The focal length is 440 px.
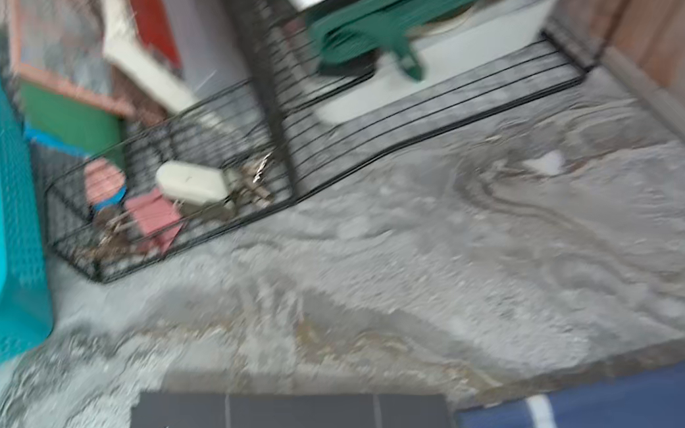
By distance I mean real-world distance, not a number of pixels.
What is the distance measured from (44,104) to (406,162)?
0.301 m

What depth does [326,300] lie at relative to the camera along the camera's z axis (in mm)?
325

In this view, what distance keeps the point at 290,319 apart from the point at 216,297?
63mm

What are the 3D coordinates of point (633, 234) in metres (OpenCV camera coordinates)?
(0.170, 0.015, 0.335)

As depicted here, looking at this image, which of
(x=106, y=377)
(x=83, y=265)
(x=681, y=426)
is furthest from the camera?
(x=83, y=265)

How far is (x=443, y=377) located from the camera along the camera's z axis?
0.964 feet

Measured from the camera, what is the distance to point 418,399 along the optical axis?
0.940 feet

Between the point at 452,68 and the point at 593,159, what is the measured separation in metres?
0.116

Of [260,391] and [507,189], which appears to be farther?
[507,189]

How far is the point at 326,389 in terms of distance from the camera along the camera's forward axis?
0.293 meters

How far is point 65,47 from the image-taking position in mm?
380

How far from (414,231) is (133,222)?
0.223 meters

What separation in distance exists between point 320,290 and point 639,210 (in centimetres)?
20.2

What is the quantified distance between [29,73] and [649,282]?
17.90 inches

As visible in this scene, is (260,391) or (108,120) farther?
(108,120)

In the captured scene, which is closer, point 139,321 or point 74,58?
point 139,321

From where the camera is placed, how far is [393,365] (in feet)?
0.980

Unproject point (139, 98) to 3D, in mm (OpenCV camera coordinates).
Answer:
(-201, -109, 417)

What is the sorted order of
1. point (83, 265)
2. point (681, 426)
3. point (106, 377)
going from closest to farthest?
point (681, 426) → point (106, 377) → point (83, 265)

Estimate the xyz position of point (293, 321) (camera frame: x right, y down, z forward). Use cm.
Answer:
(-3.7, 7.2, 31.9)

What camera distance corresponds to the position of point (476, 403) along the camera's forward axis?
28.5 centimetres

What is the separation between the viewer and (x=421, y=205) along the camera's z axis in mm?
360

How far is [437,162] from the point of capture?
0.378 m
